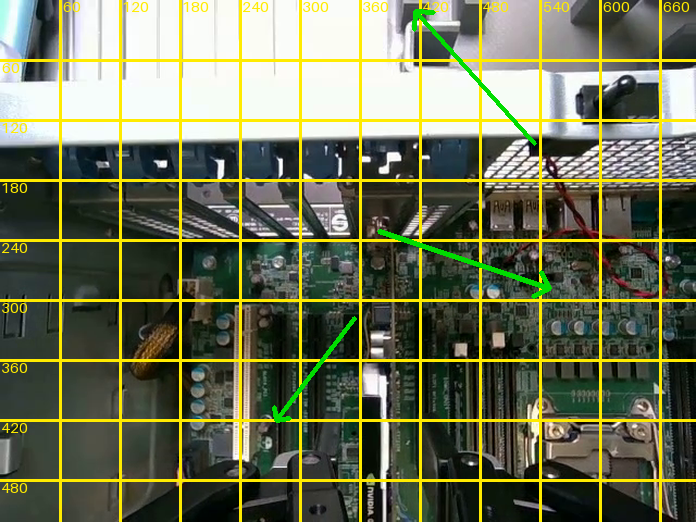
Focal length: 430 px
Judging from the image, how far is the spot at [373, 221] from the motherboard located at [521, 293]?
~112 mm.
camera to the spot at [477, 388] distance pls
~243 mm.
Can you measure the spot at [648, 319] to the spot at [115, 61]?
~377 mm.
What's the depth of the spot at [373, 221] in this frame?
~191 mm.
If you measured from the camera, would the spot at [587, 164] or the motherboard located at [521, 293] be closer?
The spot at [587, 164].
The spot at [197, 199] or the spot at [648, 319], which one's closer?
The spot at [197, 199].
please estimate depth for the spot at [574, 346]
~244 mm.
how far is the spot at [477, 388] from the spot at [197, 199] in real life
~182 mm.
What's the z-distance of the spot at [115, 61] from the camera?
~291 mm.
